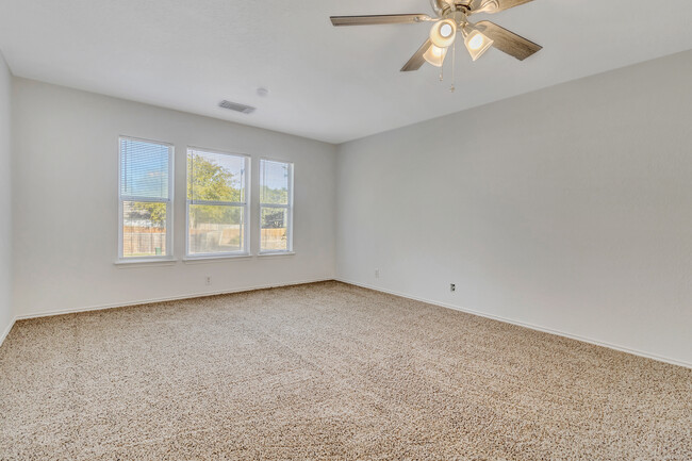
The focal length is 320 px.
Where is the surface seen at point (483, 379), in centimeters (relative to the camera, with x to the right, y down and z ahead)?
(100, 108, 232)

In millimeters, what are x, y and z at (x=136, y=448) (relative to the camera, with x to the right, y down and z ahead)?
(-1015, 1059, 1561)

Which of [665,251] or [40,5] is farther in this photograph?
[665,251]

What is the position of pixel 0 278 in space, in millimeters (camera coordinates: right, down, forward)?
(-3035, 421, 2826)

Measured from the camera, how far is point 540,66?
2.91m

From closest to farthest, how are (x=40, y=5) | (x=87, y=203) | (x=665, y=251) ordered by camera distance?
(x=40, y=5) → (x=665, y=251) → (x=87, y=203)

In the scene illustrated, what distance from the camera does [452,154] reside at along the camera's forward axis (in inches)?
165

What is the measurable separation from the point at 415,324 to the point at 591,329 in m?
1.65

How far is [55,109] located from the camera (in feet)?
11.5

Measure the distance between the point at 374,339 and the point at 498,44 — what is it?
8.36 feet

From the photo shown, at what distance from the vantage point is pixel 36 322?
3330 mm

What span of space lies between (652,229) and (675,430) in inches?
66.2

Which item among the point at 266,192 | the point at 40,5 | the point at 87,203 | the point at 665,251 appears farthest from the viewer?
the point at 266,192

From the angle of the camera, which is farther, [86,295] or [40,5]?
[86,295]

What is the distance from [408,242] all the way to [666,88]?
303 cm

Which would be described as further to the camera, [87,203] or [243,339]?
[87,203]

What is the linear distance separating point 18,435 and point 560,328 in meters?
4.18

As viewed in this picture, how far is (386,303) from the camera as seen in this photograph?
439 cm

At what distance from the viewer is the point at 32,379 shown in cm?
221

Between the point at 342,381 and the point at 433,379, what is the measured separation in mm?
659

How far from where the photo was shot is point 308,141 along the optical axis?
562 centimetres

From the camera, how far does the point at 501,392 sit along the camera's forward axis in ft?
7.04

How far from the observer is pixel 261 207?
5133 millimetres
